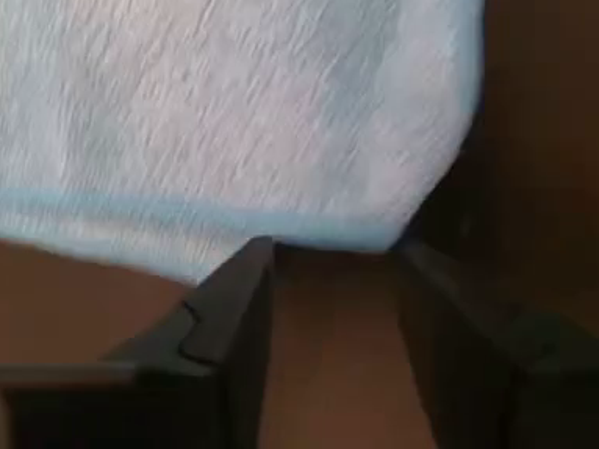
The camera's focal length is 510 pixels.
the sky blue towel at (129,60) forward distance from tips along the gripper's axis (cm):
3.9
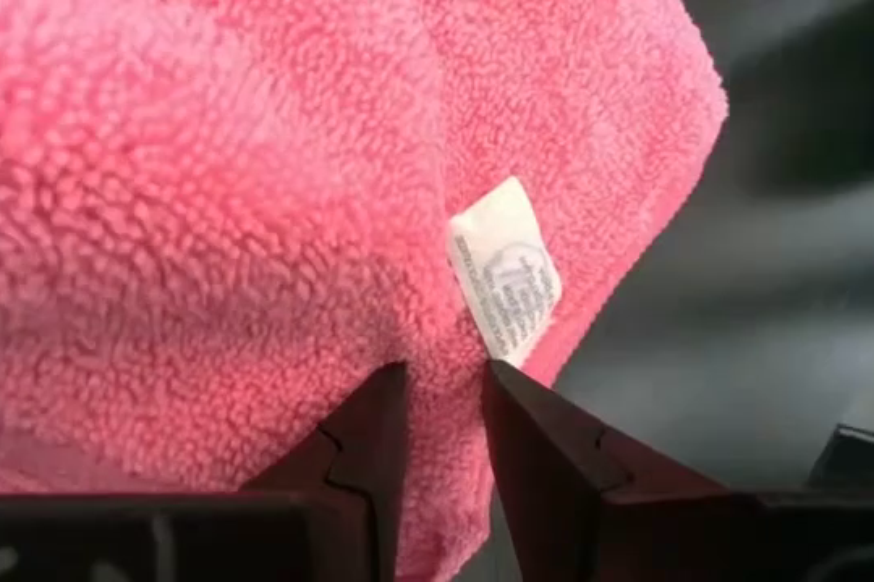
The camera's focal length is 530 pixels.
the small white care label forward distance from tips along the gripper's axis (cm):
1.0
